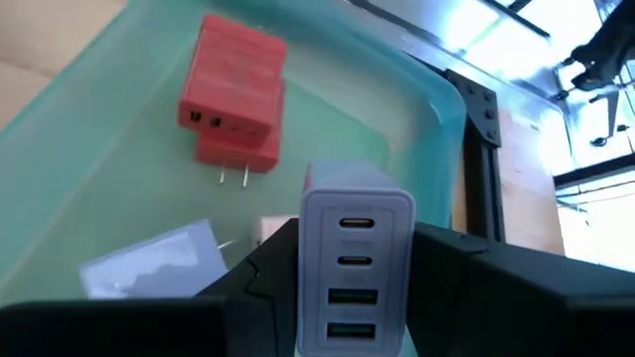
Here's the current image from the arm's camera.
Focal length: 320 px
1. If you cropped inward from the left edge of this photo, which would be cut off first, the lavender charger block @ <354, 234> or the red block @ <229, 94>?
the red block
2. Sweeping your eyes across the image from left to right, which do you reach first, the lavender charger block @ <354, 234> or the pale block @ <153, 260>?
the pale block
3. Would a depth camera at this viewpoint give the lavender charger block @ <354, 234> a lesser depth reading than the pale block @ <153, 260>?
yes
